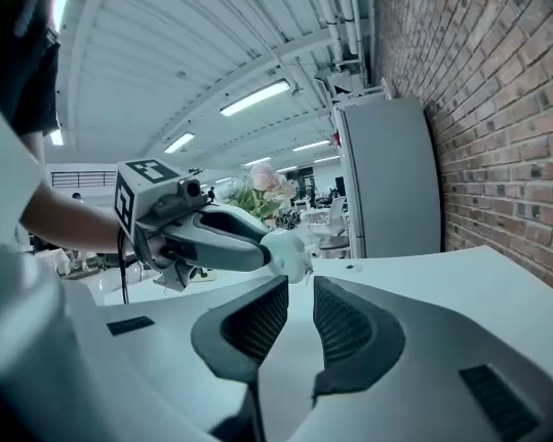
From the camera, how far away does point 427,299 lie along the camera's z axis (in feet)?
0.727

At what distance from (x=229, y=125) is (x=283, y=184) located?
12.837ft

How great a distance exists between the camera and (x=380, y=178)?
0.760 meters

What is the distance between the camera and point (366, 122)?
0.715 metres

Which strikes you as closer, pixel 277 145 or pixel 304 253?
pixel 304 253

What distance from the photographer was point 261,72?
1.543 m

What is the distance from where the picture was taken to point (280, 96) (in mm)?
2445

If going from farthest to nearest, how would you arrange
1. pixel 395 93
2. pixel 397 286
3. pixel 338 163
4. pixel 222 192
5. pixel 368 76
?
pixel 338 163, pixel 368 76, pixel 395 93, pixel 222 192, pixel 397 286

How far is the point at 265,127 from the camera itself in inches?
146.36

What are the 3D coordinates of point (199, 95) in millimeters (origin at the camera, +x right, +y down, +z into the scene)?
(-1398, -2071, 2069)

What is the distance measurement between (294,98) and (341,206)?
7.790 feet

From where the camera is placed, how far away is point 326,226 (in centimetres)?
203.0

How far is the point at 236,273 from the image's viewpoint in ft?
1.888

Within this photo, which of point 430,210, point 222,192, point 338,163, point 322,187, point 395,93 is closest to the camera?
point 222,192

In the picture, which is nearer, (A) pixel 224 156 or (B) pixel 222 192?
(B) pixel 222 192

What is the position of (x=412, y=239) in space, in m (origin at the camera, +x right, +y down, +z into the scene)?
(0.812, 0.137, 0.734)

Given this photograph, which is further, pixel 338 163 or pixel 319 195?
pixel 319 195

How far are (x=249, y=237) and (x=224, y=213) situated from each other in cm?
4.7

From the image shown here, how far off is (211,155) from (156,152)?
1.652 metres

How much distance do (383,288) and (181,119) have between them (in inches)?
144.47

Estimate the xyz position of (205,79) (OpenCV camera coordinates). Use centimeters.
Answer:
(-115.2, -206.4, 171.7)

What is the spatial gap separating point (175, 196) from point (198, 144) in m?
5.049

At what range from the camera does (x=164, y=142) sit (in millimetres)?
3277
